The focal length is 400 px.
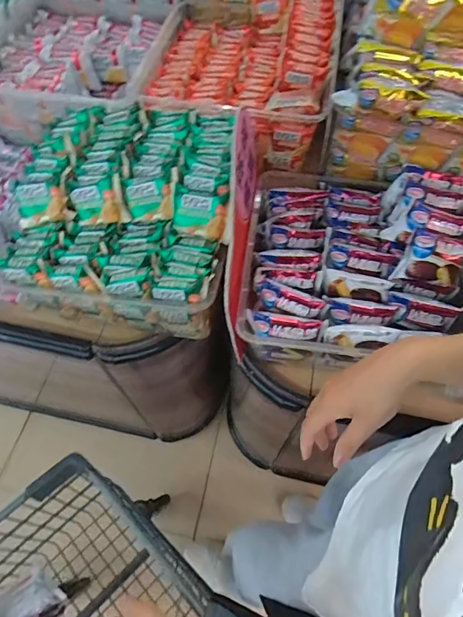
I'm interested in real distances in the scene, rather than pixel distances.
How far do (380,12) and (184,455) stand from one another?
1137 mm

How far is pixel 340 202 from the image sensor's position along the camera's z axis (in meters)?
0.62

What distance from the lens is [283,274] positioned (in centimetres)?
55.4

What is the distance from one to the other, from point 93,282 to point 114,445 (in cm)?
82.0

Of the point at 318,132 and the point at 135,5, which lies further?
the point at 135,5

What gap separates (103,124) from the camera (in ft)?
1.90

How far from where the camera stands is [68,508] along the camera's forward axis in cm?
69.8

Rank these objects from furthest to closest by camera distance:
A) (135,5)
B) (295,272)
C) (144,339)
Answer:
(135,5) → (144,339) → (295,272)

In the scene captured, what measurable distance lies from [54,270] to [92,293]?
61mm

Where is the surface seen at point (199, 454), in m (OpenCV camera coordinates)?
(-0.094, 0.436, 1.219)

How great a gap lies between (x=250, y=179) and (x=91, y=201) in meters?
0.23

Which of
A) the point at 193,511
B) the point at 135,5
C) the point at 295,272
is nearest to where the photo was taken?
the point at 295,272

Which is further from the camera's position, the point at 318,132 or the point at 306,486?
the point at 306,486

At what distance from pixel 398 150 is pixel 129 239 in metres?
0.41

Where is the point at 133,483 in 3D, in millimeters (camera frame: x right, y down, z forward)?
(-275, 489, 1149)

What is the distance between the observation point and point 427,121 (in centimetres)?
52.2

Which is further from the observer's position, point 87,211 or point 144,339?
point 144,339

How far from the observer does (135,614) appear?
0.44 meters

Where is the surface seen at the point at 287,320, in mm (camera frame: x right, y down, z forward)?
(74, 15, 527)

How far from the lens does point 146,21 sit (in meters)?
0.70

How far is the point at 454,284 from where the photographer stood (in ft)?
1.80

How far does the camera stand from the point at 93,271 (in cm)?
51.4

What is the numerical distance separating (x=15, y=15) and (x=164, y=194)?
0.50 metres
